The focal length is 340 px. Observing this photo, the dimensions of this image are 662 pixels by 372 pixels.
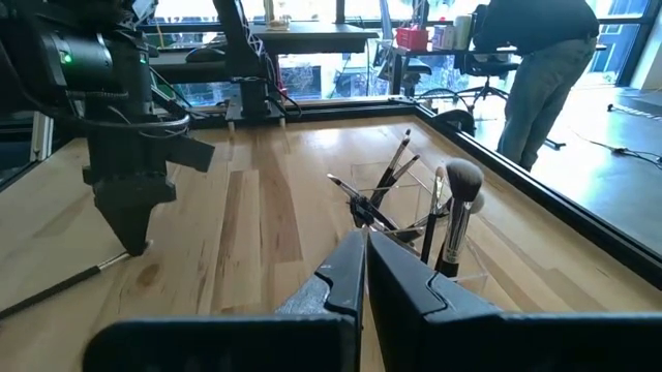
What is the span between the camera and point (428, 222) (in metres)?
0.263

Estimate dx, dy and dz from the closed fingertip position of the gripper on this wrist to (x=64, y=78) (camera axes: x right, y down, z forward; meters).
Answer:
(-0.200, -0.094, 0.122)

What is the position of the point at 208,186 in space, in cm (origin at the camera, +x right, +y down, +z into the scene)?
(-18.8, 0.0, 48.9)

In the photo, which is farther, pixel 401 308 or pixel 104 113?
pixel 104 113

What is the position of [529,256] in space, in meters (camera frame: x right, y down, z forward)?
(0.203, 0.075, 0.355)

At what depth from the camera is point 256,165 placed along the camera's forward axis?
1.818 feet

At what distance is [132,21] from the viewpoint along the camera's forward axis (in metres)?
0.279

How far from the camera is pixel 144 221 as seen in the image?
1.006 feet

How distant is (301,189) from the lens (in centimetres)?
48.5

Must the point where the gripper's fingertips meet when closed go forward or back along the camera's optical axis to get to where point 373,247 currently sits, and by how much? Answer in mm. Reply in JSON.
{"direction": "back", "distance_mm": 18}

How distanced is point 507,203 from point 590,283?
0.149 m

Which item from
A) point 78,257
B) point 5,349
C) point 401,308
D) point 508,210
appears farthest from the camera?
point 508,210

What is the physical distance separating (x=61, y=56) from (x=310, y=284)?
266mm

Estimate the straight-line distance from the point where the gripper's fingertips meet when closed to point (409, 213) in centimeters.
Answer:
33.0

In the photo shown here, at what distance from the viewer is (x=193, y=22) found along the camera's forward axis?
273.1cm

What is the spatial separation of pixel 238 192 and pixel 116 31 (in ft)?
0.810

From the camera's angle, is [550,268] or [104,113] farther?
[550,268]

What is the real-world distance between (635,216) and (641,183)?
0.542 metres

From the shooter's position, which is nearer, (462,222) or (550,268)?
(462,222)

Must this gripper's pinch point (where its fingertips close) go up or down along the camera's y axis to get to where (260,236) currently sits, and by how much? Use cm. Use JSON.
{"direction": "down", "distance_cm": 3.9}

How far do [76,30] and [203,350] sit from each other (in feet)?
1.019

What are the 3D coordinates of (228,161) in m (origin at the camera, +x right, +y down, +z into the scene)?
(-0.185, -0.041, 0.566)

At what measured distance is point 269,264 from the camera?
0.346 metres

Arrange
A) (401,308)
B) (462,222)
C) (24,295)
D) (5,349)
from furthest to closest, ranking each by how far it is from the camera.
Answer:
(24,295), (5,349), (462,222), (401,308)

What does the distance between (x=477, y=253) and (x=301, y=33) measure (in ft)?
3.149

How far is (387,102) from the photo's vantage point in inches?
33.02

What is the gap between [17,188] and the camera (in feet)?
1.584
